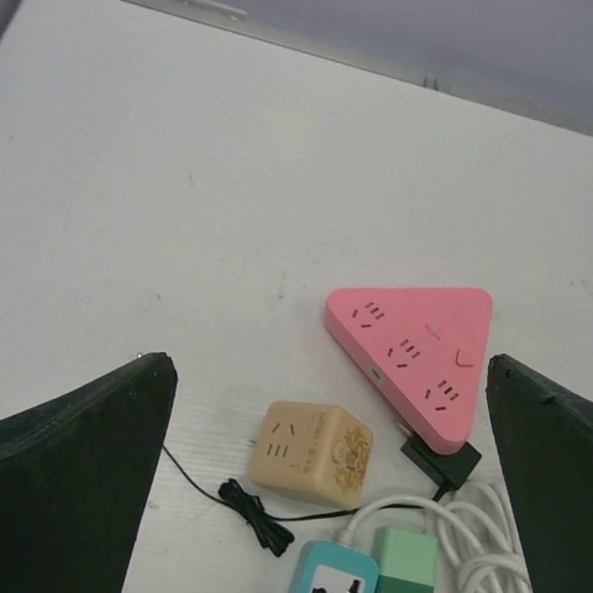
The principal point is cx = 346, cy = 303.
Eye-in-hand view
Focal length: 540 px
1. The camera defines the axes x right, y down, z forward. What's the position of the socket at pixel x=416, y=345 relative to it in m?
0.053, 0.032, 0.406
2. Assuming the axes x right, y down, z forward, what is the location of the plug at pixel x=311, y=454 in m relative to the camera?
-0.021, 0.093, 0.329
